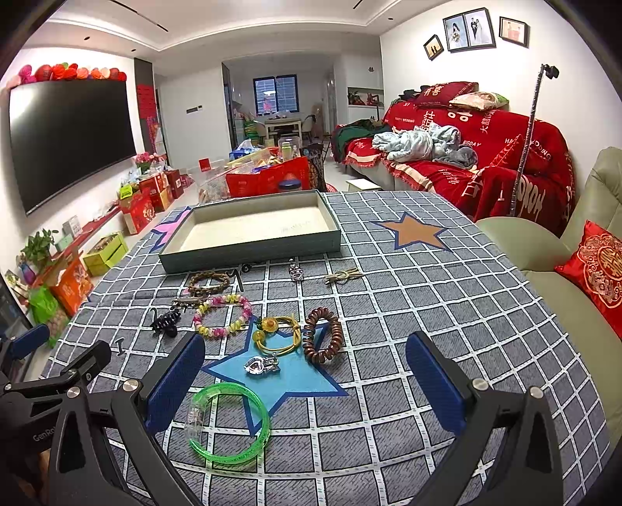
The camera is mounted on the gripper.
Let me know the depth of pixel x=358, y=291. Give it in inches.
The camera is separated from pixel x=358, y=291 by 11.4 inches.

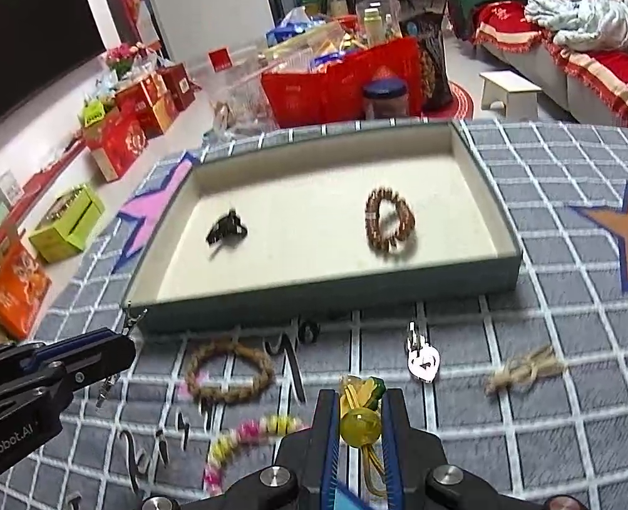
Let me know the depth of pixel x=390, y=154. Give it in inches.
The camera is separated from pixel x=390, y=154 by 15.4 inches.

